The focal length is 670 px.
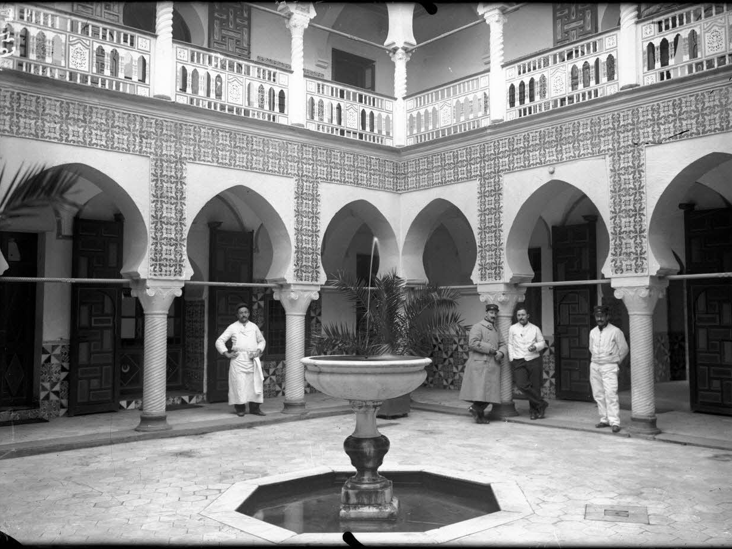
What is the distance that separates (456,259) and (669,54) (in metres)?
6.48

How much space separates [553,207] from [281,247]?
5076mm

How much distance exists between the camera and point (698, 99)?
26.1ft

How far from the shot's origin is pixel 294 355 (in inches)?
407

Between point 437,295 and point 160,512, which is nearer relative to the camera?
point 160,512

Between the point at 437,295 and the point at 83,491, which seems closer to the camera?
the point at 83,491

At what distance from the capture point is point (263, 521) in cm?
494

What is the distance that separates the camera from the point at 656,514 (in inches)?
202

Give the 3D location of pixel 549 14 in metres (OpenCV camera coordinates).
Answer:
(3.19, -4.53, 11.62)

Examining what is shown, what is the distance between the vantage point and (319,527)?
198 inches

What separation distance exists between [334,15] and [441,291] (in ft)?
20.3

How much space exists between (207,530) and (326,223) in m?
6.58

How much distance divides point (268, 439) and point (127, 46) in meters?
5.40

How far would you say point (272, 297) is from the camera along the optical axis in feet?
40.7

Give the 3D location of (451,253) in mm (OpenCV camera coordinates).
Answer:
(1803, -452, 14065)

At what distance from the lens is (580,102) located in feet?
29.6

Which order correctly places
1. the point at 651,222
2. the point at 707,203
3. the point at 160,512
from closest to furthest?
the point at 160,512 → the point at 651,222 → the point at 707,203

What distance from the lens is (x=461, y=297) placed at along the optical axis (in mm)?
13440

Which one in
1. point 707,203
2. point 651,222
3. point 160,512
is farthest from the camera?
point 707,203

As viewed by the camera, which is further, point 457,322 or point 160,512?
point 457,322

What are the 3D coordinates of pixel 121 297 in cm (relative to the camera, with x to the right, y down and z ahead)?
(-395, 38, 1083)

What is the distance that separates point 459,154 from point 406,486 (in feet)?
19.9

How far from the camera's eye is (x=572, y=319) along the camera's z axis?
1181cm
